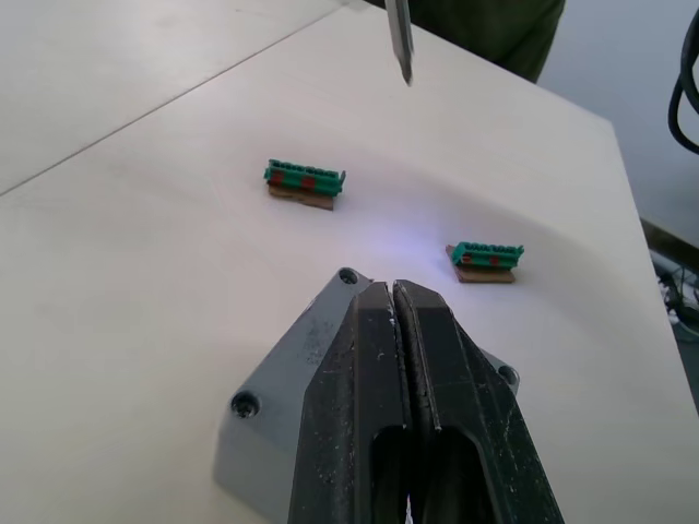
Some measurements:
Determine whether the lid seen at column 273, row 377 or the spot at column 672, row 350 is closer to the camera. the lid seen at column 273, row 377
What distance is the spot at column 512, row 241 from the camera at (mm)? 320 mm
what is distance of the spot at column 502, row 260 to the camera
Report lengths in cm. 28 cm
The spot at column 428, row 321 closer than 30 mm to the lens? no
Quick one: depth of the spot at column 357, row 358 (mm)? 66 mm
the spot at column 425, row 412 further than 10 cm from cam no
